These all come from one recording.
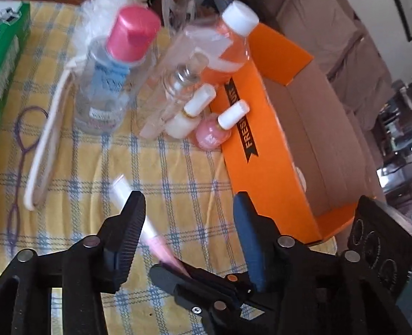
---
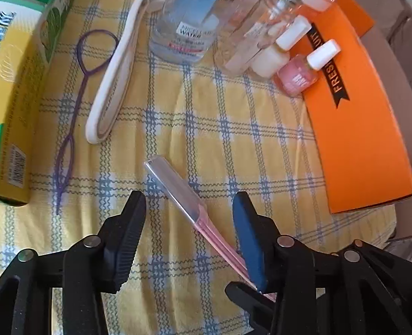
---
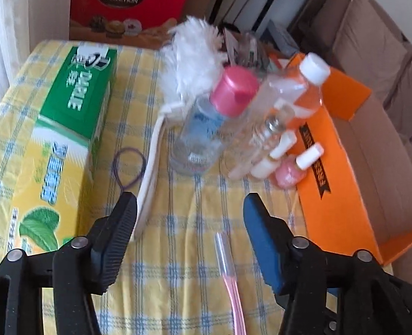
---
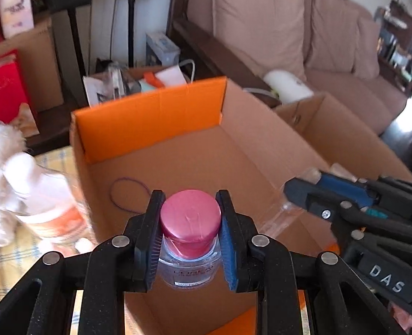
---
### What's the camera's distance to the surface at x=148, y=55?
95.8cm

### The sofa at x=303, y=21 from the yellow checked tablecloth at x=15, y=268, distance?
135.7cm

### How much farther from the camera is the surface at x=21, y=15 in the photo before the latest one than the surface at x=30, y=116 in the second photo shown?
7.9cm

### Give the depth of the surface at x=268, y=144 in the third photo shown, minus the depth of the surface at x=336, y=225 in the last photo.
8.9cm

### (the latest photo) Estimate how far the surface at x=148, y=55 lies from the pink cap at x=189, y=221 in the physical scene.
104.7cm

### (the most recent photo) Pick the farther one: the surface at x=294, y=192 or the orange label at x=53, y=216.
the orange label at x=53, y=216

